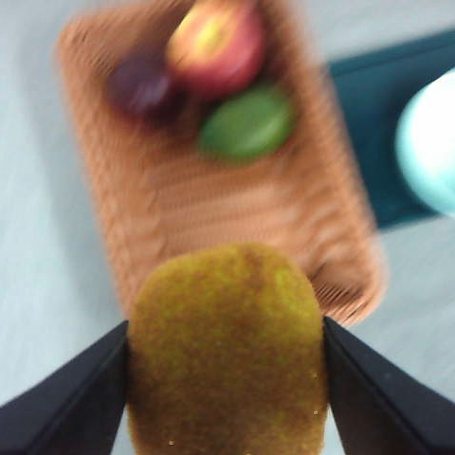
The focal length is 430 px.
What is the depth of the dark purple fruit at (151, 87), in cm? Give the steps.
Physical size ≈ 5.6 cm
Endpoints: (107, 87), (178, 87)
Apparent size = 178 - 107 = 71 px
Depth = focal length × physical size / apparent size = 430 × 5.6 / 71 = 33.9 cm
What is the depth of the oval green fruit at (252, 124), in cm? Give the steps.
Physical size ≈ 8.1 cm
Endpoints: (201, 150), (291, 105)
Apparent size = √((291 - 201)² + (150 - 105)²) = 101 px
Depth = focal length × physical size / apparent size = 430 × 8.1 / 101 = 34.5 cm
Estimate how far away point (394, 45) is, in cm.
39.2
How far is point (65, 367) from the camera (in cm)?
9.5
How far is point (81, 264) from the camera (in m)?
0.394
